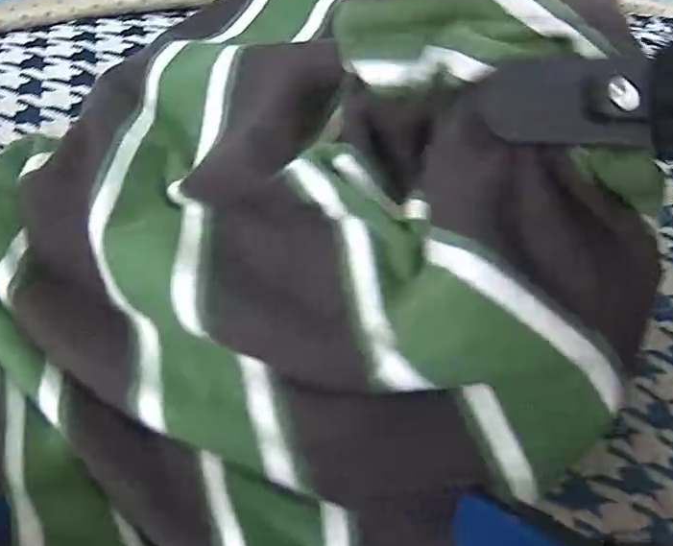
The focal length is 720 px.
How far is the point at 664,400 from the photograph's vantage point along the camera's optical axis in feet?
0.806

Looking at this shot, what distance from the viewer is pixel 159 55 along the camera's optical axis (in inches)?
9.85

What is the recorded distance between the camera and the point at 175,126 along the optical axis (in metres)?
0.222

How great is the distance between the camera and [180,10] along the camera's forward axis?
369 mm

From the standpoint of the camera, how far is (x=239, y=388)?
17.2cm

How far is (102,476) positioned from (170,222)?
71 mm

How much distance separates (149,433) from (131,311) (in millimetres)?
33

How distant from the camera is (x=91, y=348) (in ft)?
0.599

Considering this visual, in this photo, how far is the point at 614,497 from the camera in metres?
0.213

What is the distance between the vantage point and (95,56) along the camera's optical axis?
0.322 meters

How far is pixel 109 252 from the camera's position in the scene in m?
0.190

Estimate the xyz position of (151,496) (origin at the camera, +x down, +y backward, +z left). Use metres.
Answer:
(0.056, -0.169, 0.046)

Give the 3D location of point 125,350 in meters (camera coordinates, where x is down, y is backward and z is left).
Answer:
(0.020, -0.181, 0.055)

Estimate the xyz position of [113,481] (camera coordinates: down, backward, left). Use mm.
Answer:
(53, -170, 56)

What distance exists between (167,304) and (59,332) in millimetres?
33
